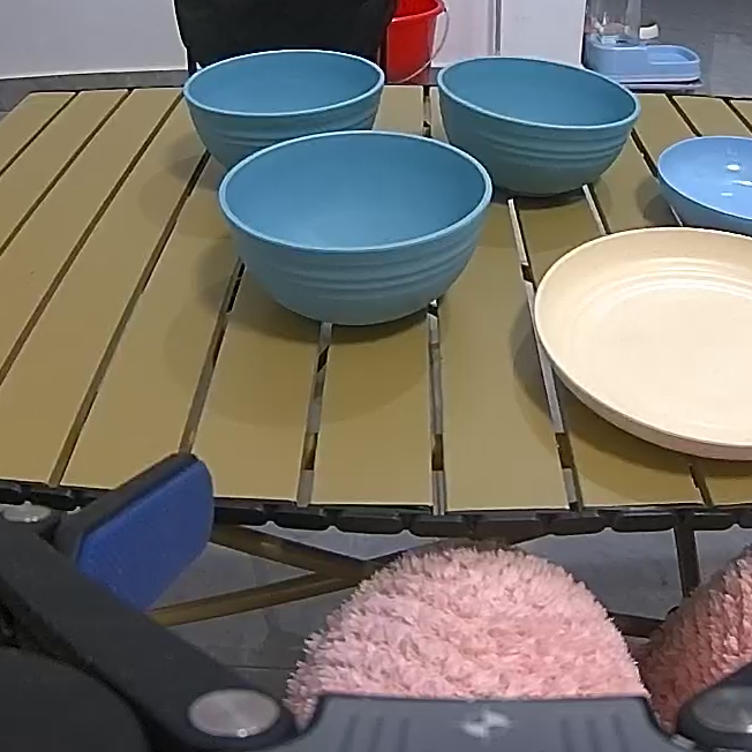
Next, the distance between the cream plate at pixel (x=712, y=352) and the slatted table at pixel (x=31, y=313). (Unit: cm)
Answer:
about 39.3 cm
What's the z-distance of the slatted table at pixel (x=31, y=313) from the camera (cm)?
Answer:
about 46.4 cm
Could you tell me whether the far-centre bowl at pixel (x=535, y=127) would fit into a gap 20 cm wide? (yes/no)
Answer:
yes
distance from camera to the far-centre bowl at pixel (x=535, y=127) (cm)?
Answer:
about 55.6 cm
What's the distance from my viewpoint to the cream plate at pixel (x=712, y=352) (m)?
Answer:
about 0.450 m
